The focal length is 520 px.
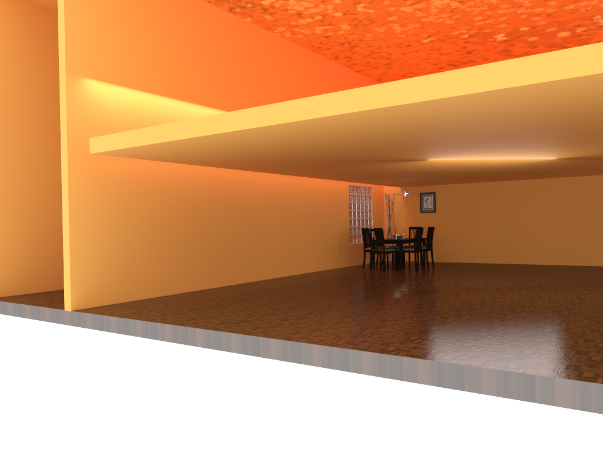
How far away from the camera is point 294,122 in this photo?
160 inches

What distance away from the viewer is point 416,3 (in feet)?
25.7

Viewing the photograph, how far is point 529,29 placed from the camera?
903 cm

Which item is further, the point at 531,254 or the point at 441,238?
the point at 441,238

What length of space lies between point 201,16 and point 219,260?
11.7 ft

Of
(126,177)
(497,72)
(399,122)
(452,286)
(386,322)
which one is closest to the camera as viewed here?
(497,72)

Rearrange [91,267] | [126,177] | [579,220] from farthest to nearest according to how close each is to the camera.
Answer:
[579,220] > [126,177] > [91,267]

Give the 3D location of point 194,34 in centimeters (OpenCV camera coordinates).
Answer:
(-153, -273, 742)

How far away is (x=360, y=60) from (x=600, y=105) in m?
7.34

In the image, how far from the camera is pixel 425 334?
424 centimetres

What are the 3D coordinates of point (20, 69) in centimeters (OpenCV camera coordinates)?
(-399, -222, 740)

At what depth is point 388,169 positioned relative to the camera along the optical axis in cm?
795

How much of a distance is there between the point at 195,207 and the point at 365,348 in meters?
4.25

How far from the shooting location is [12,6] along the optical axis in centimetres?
733

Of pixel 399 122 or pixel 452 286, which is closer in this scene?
pixel 399 122

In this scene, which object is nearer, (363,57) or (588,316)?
(588,316)

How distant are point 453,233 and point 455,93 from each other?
851 centimetres

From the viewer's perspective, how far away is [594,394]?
2.91 meters

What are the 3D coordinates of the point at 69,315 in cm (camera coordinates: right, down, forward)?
(-260, 101, 585)

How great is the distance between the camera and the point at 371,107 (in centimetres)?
366

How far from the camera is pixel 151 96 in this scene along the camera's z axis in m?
6.79

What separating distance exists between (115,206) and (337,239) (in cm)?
525

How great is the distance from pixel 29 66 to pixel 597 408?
7.95 m
